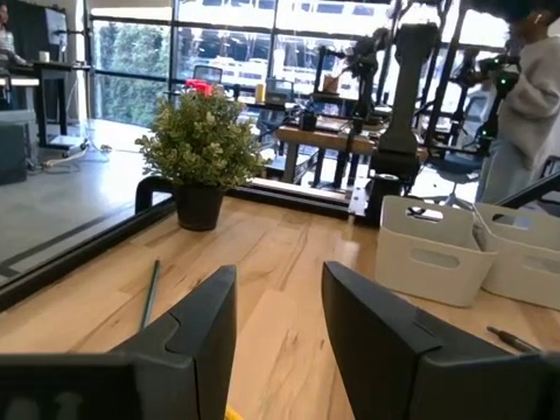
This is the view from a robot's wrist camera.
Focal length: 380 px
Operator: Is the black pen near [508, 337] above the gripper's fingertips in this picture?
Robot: No.
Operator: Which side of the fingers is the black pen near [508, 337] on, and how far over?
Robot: 28.7 cm to the right.
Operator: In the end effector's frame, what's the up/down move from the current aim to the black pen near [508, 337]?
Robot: 21.9 cm down.
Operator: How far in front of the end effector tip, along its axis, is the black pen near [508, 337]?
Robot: 25.3 cm.
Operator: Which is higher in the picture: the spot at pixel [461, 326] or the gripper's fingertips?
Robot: The gripper's fingertips.
